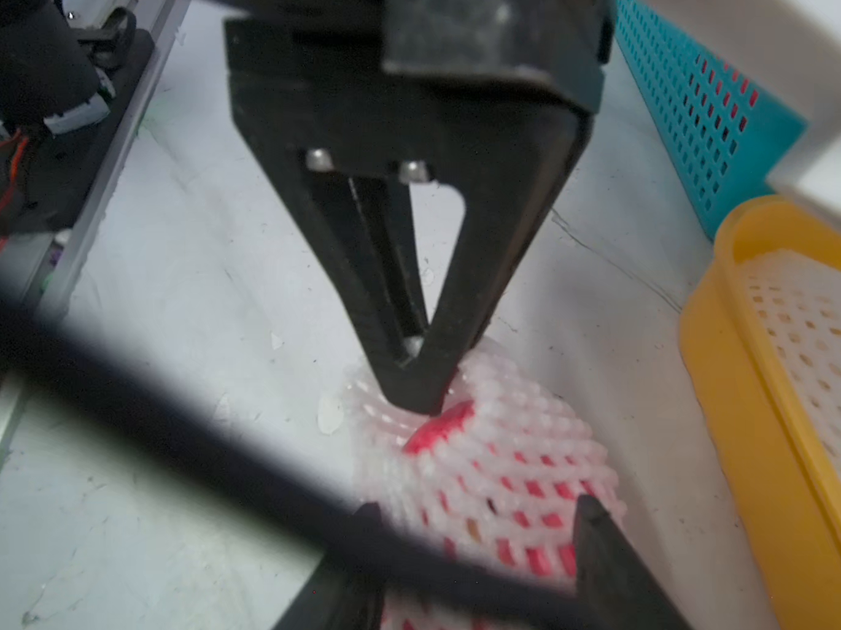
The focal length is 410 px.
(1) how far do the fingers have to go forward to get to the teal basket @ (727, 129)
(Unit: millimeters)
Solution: 179 millimeters forward.
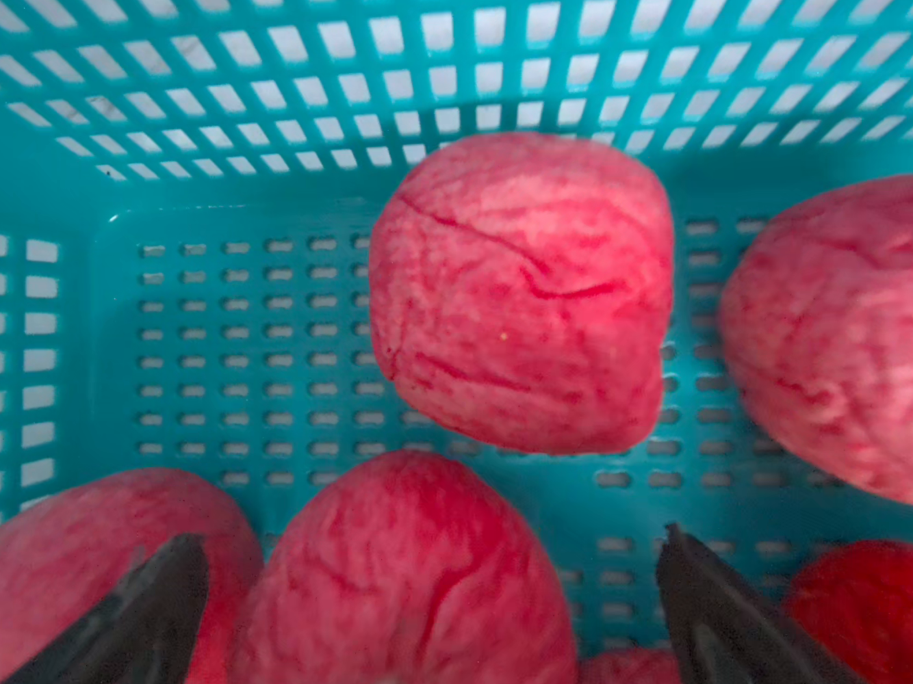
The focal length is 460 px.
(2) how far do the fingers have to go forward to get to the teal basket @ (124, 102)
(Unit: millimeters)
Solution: 60 millimeters forward.
